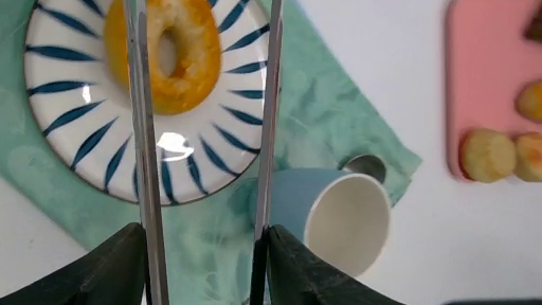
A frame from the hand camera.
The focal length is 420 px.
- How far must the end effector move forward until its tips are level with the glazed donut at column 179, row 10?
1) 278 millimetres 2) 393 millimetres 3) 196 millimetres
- 3
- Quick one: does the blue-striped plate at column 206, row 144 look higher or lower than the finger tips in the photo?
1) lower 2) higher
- 2
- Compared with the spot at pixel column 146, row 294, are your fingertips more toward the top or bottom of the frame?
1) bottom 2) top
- 2
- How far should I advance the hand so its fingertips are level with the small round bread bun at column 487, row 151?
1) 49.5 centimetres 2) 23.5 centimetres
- 2
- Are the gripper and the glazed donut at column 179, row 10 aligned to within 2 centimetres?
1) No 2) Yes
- 1
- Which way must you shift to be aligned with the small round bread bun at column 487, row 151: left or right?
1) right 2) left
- 1
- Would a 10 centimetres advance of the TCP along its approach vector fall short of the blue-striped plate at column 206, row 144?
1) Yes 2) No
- 1
